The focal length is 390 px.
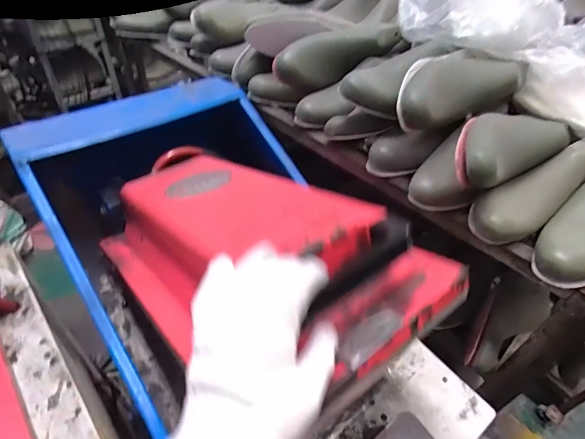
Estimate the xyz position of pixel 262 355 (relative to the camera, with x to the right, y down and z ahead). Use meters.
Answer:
(-0.020, 0.093, 0.264)

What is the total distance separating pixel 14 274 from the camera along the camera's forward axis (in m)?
0.68

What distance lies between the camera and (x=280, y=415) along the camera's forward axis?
25.9 cm

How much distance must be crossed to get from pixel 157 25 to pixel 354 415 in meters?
0.92

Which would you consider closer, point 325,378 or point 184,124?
point 325,378

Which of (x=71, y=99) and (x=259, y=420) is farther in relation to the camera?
(x=71, y=99)

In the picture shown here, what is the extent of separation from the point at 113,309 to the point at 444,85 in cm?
61.3

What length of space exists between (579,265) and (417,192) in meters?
0.21

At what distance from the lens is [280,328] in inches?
10.53

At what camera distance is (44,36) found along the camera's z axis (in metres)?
1.49

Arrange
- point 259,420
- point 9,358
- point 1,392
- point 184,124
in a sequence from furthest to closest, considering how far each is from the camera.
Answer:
1. point 184,124
2. point 9,358
3. point 1,392
4. point 259,420

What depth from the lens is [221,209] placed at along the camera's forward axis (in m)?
0.46

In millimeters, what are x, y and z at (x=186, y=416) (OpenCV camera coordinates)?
(-75, 140, 272)

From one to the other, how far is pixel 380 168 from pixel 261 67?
1.105 feet

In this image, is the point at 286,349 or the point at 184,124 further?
the point at 184,124

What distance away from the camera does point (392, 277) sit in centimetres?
39.6

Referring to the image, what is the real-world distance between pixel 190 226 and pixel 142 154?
1.601 ft

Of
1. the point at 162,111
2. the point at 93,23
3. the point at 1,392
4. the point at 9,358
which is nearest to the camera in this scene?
the point at 1,392

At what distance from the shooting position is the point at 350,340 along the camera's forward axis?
1.171 ft

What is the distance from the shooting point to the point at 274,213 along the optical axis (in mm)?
417

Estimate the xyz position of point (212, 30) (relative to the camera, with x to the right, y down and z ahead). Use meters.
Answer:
(-0.167, -0.394, 0.803)

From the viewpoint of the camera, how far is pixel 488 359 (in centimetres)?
60.9

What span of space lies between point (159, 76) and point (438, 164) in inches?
59.35
